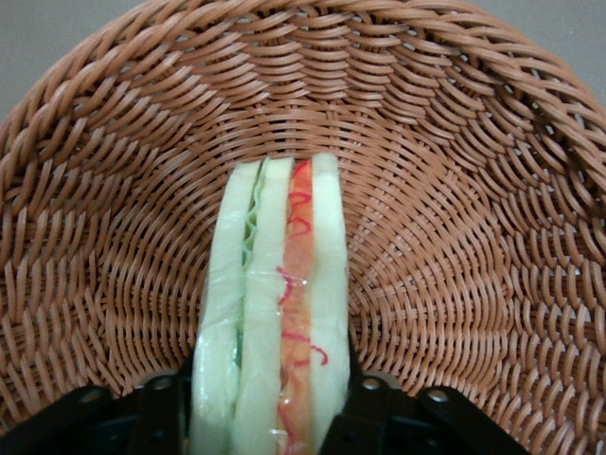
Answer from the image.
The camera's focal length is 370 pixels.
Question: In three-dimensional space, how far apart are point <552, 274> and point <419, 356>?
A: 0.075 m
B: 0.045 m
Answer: A: 0.075 m

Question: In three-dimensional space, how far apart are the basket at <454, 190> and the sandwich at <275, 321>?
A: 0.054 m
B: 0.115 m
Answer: B: 0.115 m

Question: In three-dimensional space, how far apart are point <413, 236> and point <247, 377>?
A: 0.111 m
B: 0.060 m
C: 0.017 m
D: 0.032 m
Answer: A: 0.111 m

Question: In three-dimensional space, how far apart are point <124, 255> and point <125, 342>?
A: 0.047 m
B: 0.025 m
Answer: A: 0.047 m

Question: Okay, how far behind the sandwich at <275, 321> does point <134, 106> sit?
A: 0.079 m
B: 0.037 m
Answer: B: 0.037 m

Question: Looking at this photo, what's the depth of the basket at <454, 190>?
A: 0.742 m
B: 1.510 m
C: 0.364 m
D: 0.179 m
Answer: D: 0.179 m

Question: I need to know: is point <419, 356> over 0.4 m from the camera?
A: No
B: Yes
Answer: A: No

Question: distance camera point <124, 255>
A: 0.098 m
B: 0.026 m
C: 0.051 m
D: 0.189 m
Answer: D: 0.189 m

